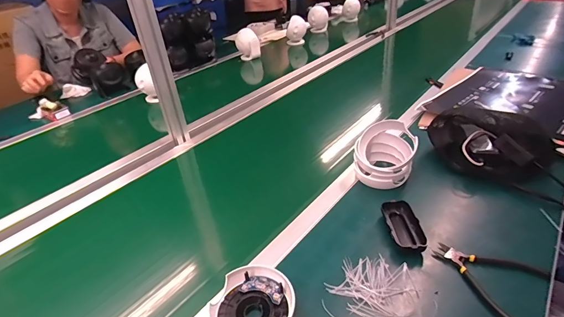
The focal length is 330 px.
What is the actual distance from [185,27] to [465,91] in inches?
43.98

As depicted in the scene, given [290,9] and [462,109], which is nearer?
[462,109]

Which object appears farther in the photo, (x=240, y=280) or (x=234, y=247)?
(x=234, y=247)

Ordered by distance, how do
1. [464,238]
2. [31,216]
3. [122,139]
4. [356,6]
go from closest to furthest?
[464,238] < [31,216] < [122,139] < [356,6]

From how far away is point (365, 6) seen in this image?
2474mm

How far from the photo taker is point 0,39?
2.047 m

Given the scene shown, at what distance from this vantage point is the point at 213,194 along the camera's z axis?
1.018 metres

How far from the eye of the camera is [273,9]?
8.860ft

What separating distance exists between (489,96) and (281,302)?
3.120ft

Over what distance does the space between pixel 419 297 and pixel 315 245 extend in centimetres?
17.3

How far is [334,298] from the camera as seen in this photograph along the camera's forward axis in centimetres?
48.9

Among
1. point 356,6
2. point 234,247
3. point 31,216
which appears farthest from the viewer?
point 356,6

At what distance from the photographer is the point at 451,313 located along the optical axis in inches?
18.08

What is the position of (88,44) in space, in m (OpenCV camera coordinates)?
(-0.933, -0.553, 1.581)

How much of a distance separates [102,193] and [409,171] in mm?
822

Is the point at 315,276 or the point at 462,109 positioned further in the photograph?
the point at 462,109

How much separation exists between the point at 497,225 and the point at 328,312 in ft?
1.178

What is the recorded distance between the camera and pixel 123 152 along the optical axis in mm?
1793

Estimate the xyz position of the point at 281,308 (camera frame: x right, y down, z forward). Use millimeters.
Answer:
(-1, 210, 466)

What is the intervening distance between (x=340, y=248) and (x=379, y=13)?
253.8cm

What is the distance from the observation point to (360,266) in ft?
1.742

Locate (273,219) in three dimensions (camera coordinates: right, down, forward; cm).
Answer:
(-2.7, 18.8, 101.9)

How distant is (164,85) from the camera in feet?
2.751
